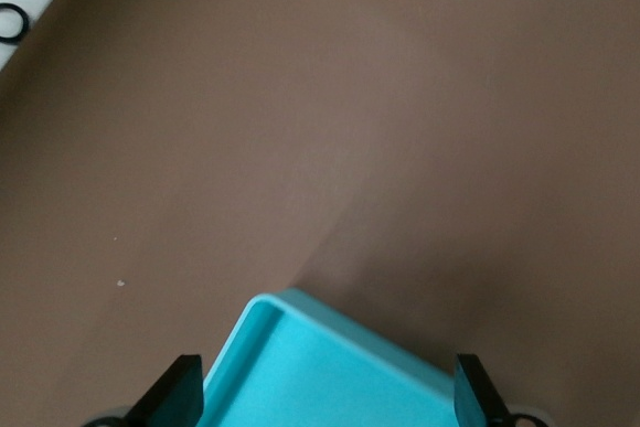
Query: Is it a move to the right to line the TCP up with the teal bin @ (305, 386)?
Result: nope
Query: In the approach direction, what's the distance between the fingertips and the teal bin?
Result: around 0.22 meters
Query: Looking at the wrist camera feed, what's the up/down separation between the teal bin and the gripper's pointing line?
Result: down: 0.13 meters
